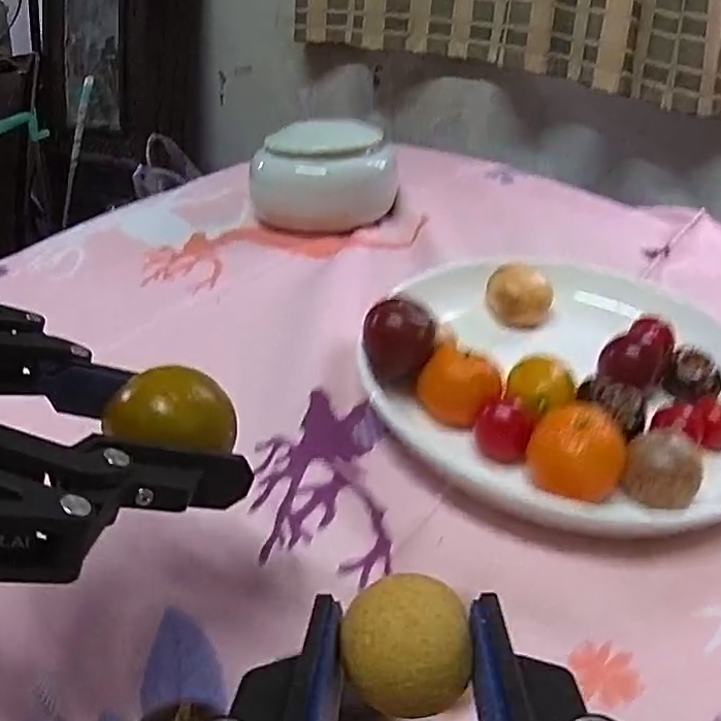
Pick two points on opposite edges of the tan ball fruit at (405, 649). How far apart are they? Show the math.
True span ≈ 2.7 cm
Edge pixels: (405, 572), (405, 719)
Span in pixels = 719 - 572 = 147 px
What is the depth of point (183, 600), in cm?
25.4
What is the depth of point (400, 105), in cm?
115.2
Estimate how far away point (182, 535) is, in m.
0.280
